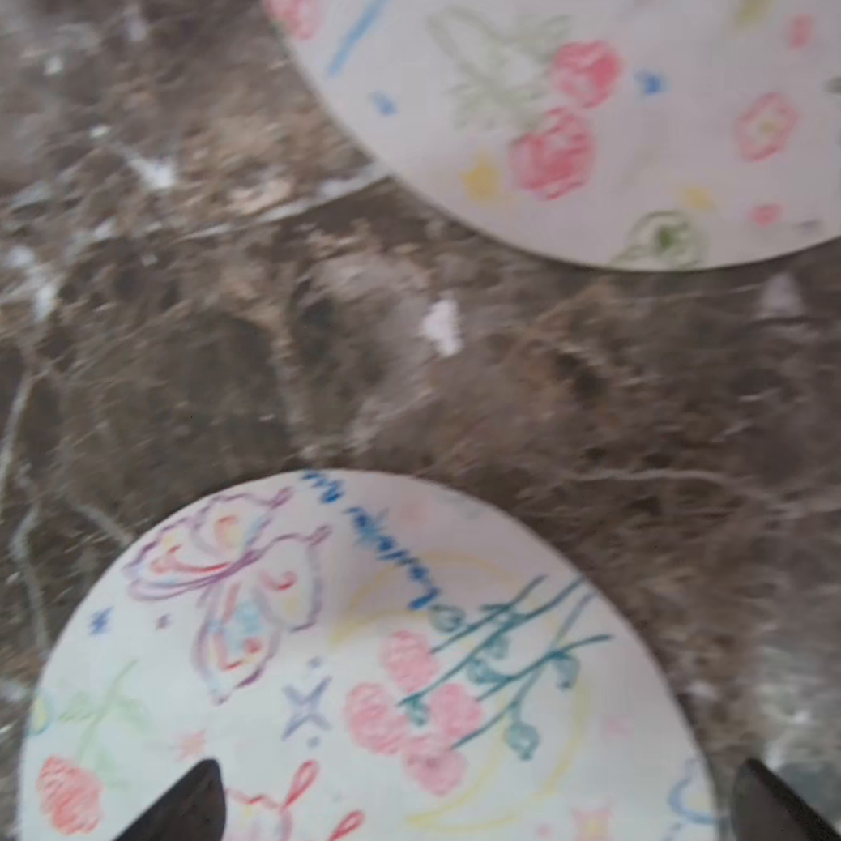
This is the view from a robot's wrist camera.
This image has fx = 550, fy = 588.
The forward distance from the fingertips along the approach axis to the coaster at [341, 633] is 0.032 meters.
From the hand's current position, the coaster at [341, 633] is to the left.
